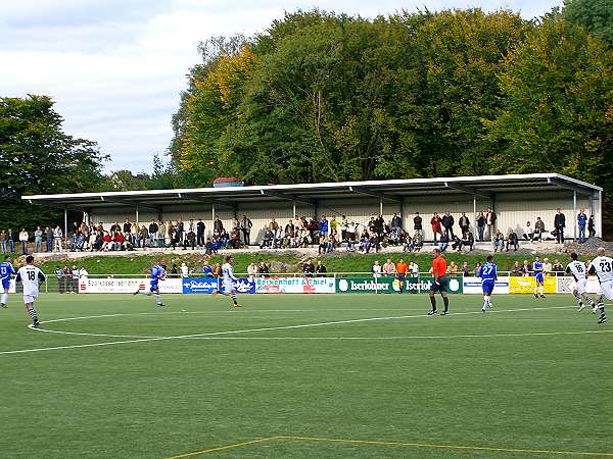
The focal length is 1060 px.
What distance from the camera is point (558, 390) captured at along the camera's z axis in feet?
44.9

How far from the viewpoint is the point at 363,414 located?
12.0m

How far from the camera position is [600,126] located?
2576 inches

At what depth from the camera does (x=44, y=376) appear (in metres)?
16.3

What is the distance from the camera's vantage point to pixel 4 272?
4122cm

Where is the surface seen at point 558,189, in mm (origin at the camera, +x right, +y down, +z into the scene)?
(14450, -2316, 61000)

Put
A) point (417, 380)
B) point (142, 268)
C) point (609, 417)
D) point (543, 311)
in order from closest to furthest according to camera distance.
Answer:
1. point (609, 417)
2. point (417, 380)
3. point (543, 311)
4. point (142, 268)

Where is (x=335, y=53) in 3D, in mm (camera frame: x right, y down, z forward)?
(2039, -12340, 74438)

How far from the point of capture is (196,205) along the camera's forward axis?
7400 cm

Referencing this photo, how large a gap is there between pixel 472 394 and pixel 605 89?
55.0 meters

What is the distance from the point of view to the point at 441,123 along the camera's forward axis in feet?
250

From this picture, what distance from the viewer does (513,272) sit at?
167 feet

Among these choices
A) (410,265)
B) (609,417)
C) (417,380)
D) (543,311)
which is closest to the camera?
(609,417)

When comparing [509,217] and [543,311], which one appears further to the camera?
[509,217]

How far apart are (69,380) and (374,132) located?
61.7 m

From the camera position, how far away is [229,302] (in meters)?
44.8

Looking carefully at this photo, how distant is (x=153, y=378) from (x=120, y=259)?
52788 mm

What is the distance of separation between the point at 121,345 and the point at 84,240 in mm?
50026

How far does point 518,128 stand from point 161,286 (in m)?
25.2

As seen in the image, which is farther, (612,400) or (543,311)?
(543,311)

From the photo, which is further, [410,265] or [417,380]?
[410,265]

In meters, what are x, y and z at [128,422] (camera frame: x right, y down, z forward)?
(-1.96, 2.13, 11.70)

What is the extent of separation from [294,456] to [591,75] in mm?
58762
